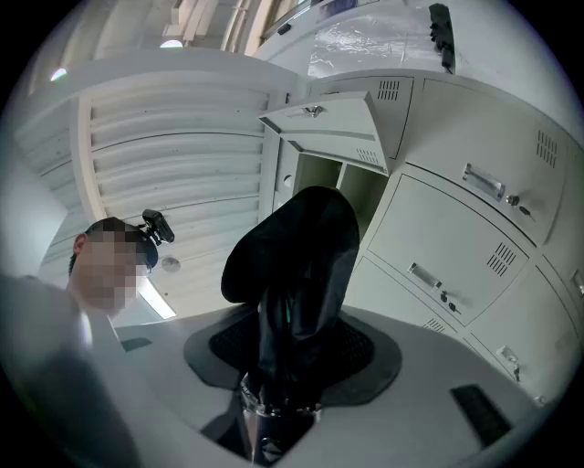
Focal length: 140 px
Compared with the spot at pixel 306,124, the spot at pixel 370,229 is farther from the lens by 7 cm.
Between the spot at pixel 265,173 and the spot at pixel 399,154, the distance is 151 cm.
The spot at pixel 370,229 lies at a distance from the spot at pixel 237,162 of about 154 cm.
Of the spot at pixel 265,173 and the spot at pixel 399,154, the one sitting further away is the spot at pixel 265,173.
Between the spot at pixel 404,271 and the spot at pixel 306,124, the distance is 54 cm.
From the viewpoint of this photo, the spot at pixel 237,162 is 140 cm away.
